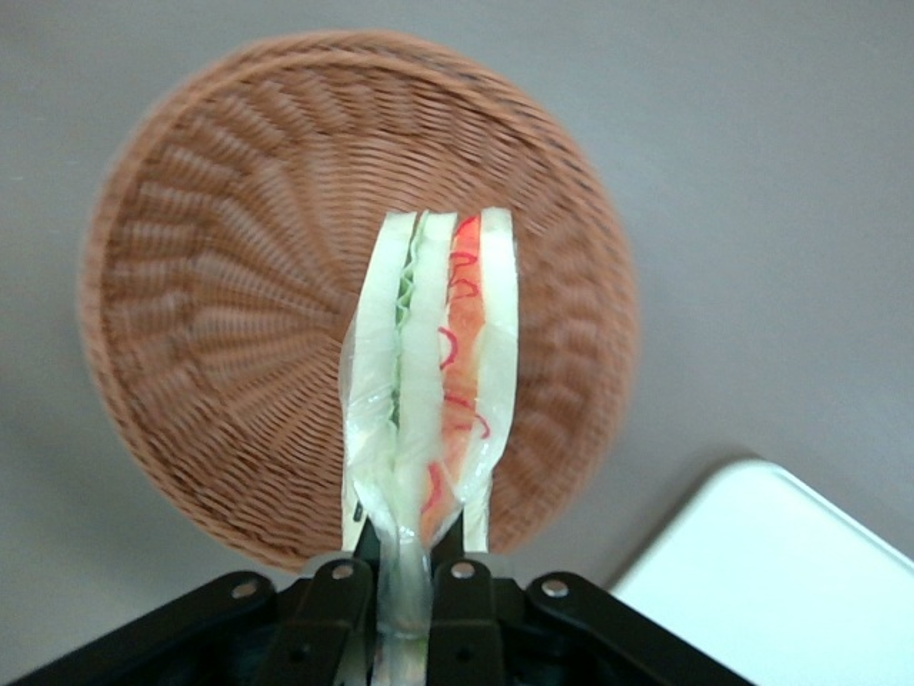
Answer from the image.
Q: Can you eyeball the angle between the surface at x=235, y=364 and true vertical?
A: 88 degrees
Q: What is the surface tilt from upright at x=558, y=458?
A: 36 degrees
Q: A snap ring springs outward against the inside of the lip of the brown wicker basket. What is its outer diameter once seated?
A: 27 cm
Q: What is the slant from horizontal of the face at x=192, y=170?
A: 58 degrees
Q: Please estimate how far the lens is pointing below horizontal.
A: 79 degrees
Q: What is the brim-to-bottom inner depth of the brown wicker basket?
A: 5 cm
